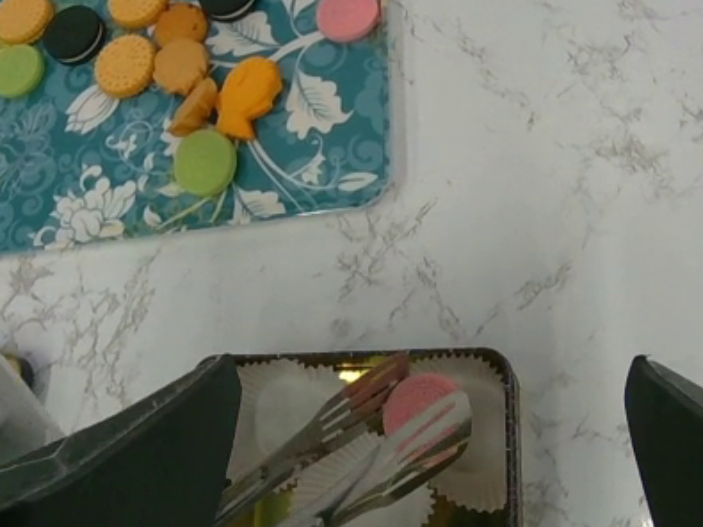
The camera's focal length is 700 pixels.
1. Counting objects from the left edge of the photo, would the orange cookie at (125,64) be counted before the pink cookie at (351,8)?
Yes.
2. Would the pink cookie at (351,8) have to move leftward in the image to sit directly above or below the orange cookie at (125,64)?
Yes.
